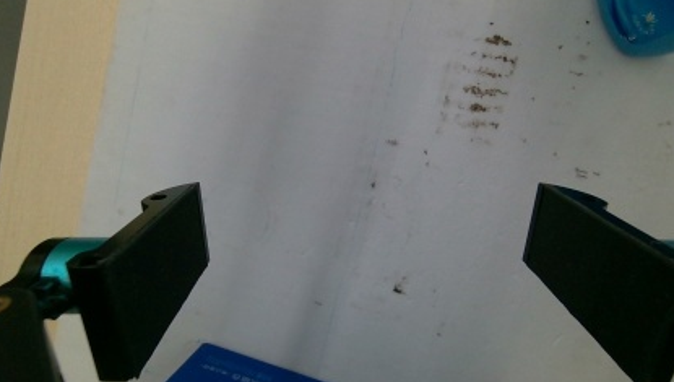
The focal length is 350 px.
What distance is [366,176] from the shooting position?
246 mm

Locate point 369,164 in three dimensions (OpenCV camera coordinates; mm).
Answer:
(23, -18, 245)

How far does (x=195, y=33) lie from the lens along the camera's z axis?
0.815 ft

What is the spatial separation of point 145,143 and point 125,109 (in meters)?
0.03

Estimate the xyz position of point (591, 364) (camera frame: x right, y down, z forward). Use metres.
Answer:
(0.176, 0.120, 0.243)

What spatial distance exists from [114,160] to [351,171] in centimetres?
17.8

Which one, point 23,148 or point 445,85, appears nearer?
point 445,85

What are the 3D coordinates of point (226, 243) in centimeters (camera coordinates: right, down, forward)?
(-8.1, 3.8, 25.9)

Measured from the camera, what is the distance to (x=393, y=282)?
251 mm

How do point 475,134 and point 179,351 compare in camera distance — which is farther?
point 179,351

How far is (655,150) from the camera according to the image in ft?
0.75

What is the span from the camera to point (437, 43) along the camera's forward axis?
234 millimetres

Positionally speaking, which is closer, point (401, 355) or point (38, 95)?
point (401, 355)

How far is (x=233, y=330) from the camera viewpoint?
0.27 meters

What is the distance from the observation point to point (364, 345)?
0.26 meters

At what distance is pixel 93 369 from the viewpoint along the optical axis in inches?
10.94

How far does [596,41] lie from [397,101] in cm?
13.2

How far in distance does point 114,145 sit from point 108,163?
0.048 ft

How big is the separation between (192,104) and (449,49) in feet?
0.60

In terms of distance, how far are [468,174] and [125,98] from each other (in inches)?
9.93

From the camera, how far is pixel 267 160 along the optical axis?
0.824 ft
